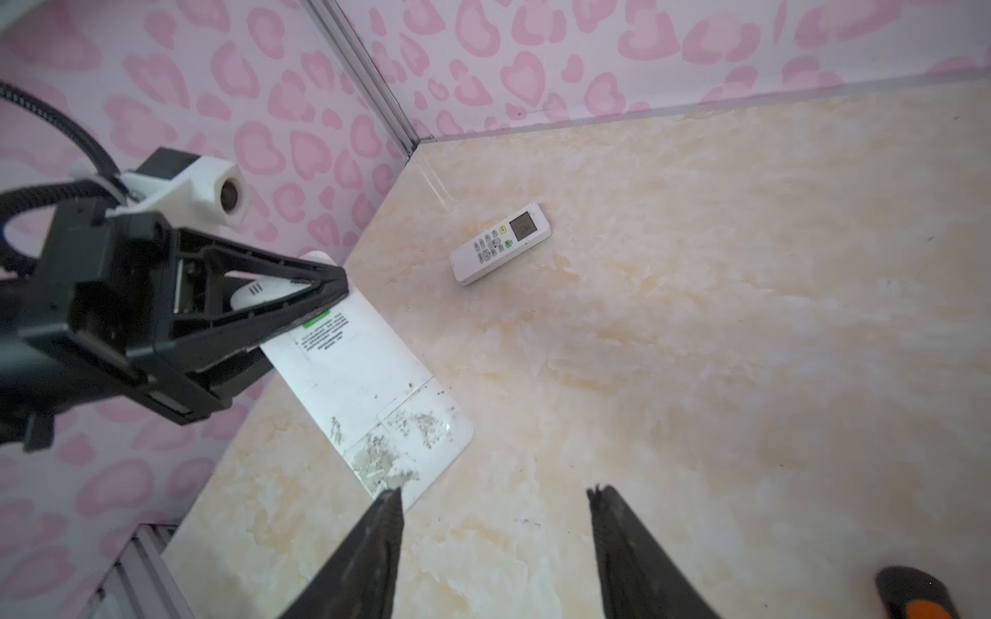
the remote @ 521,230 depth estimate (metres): 0.43
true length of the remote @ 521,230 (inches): 5
